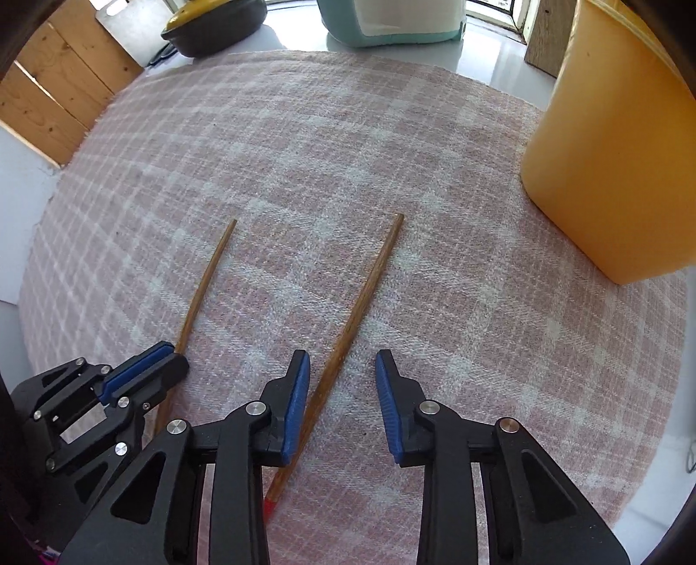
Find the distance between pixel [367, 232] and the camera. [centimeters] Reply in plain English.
Pixel [367, 232] sits about 14.0 centimetres away.
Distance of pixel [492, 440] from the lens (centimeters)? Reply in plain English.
It's 6.1 centimetres away.
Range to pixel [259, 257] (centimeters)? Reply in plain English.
Around 14.6 centimetres.
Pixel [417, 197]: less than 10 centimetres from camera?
no
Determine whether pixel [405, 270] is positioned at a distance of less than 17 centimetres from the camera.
yes
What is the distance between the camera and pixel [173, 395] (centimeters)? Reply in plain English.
That's 13.6 centimetres.
